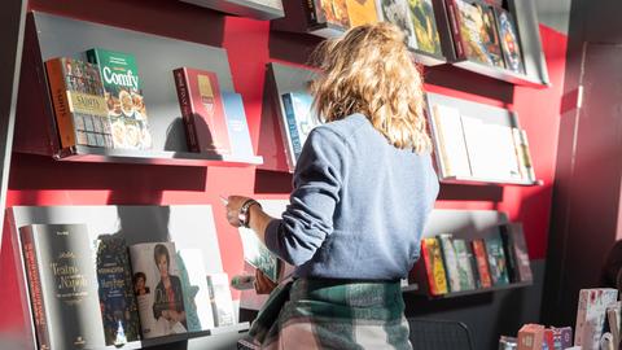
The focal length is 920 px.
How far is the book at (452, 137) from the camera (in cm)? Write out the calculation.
Edges: (443, 105), (458, 179)
Actual size ~ 35.4 cm
Size in pixels = sqrt((458 - 443)**2 + (179 - 105)**2) = 76 px
Distance = focal length * actual size / size in pixels = 920 * 35.4 / 76 = 428.5 cm
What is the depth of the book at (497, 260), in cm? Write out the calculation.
Edges: (491, 229), (502, 285)
Actual size ~ 29.4 cm
Size in pixels = sqrt((502 - 491)**2 + (285 - 229)**2) = 57 px
Distance = focal length * actual size / size in pixels = 920 * 29.4 / 57 = 474.5 cm
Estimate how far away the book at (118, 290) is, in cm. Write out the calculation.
Edges: (108, 234), (124, 344)
Actual size ~ 33.8 cm
Size in pixels = sqrt((124 - 108)**2 + (344 - 234)**2) = 111 px
Distance = focal length * actual size / size in pixels = 920 * 33.8 / 111 = 280.1 cm
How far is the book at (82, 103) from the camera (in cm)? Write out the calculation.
Edges: (69, 58), (86, 146)
Actual size ~ 25.3 cm
Size in pixels = sqrt((86 - 69)**2 + (146 - 58)**2) = 90 px
Distance = focal length * actual size / size in pixels = 920 * 25.3 / 90 = 258.6 cm
